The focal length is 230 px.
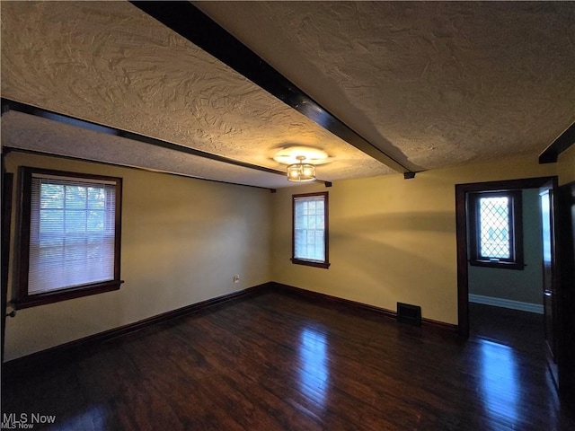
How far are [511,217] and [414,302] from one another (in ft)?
7.94

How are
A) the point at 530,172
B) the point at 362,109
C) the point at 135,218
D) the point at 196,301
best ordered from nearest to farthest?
1. the point at 362,109
2. the point at 530,172
3. the point at 135,218
4. the point at 196,301

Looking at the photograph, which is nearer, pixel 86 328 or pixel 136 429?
pixel 136 429

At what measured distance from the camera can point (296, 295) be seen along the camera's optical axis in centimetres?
463

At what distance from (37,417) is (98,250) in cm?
162

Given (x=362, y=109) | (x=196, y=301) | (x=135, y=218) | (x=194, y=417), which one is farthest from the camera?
(x=196, y=301)

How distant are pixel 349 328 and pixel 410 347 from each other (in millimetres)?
759

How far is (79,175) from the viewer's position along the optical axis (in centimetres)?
268

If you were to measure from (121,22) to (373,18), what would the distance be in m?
0.85

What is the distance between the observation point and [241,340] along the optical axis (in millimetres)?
2883

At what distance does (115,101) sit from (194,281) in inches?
122

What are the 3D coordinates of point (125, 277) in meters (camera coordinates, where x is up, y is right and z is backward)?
(-0.83, -2.16, -3.06)

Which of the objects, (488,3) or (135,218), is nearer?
(488,3)

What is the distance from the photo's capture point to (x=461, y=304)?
2.96 metres

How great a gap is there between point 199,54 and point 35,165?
108 inches

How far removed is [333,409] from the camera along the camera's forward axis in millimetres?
1810

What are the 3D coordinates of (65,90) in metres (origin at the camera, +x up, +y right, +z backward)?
(0.65, -1.15, -1.18)

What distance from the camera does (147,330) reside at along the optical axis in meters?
3.13

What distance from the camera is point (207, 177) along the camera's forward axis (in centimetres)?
376

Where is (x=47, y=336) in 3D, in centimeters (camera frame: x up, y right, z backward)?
(-131, -260, -248)

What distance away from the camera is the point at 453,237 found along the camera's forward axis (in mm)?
3047

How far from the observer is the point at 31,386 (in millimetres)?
2072

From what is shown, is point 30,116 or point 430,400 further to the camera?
point 430,400
